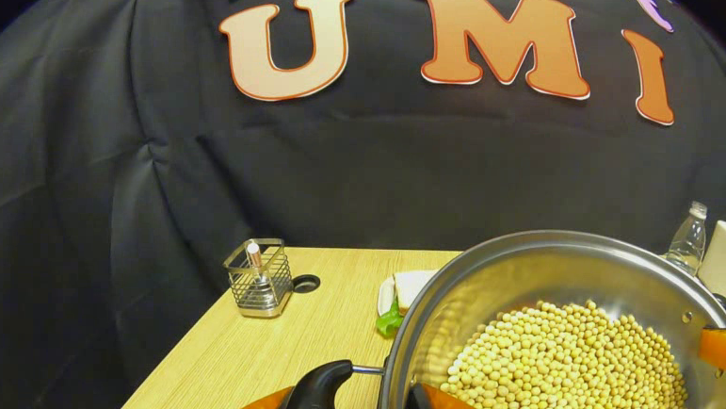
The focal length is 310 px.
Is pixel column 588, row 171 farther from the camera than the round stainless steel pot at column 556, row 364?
yep
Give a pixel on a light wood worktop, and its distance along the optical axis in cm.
column 237, row 364, 29.6 cm
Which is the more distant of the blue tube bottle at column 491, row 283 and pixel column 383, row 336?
can't see any blue tube bottle
